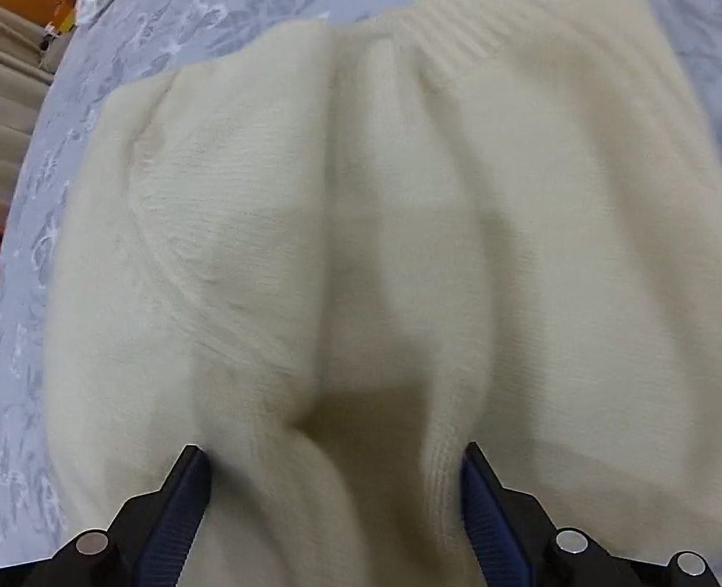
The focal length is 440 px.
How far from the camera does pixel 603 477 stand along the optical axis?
109mm

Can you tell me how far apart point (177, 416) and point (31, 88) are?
6.979ft

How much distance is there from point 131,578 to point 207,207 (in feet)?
0.351

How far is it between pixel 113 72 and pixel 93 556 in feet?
2.225

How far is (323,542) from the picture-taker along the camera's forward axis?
0.103 metres

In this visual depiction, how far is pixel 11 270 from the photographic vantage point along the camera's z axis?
0.539 m

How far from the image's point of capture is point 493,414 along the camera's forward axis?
5.03 inches

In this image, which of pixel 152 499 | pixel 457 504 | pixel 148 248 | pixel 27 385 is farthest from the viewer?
pixel 27 385

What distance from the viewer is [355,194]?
0.141 meters

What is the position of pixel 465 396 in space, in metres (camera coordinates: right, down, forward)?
(0.028, 0.027, 0.115)

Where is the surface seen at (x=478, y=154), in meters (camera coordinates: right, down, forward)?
(0.042, -0.050, 0.150)

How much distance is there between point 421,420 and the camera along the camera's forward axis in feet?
0.381

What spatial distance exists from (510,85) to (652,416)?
0.128m

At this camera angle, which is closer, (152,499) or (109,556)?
(109,556)

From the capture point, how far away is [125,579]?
57mm

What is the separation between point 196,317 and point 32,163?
83.2 cm

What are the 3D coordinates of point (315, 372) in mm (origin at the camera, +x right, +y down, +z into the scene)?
(-12, 22, 119)

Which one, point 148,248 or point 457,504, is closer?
point 457,504

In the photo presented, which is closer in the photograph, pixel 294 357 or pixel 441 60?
pixel 294 357

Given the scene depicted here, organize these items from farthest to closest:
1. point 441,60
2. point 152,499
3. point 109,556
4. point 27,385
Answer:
point 27,385
point 441,60
point 152,499
point 109,556

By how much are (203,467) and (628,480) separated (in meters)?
0.122

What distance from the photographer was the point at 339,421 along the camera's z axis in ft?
0.406

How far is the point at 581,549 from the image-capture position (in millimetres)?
64
